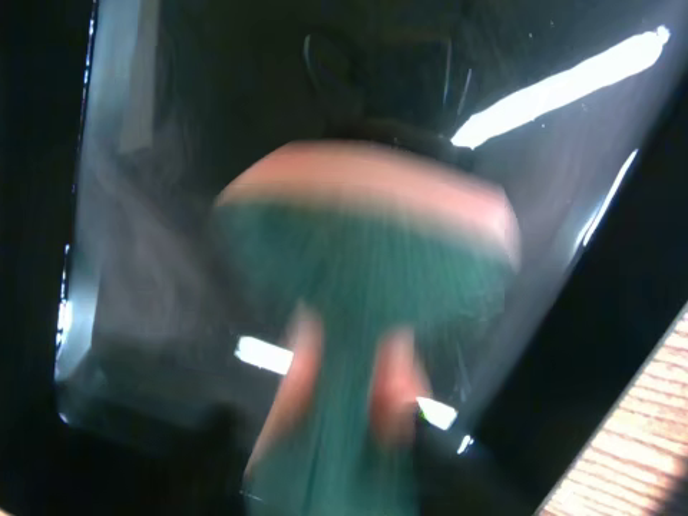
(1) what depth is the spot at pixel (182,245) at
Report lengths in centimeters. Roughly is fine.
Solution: 17 cm
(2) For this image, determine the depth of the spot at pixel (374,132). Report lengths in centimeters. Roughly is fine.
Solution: 14 cm
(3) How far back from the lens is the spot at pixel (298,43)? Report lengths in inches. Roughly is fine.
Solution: 5 in
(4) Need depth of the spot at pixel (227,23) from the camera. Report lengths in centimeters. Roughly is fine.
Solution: 14 cm
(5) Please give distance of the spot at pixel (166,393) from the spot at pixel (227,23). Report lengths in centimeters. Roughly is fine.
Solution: 14 cm
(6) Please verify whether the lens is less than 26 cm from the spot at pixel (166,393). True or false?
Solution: true
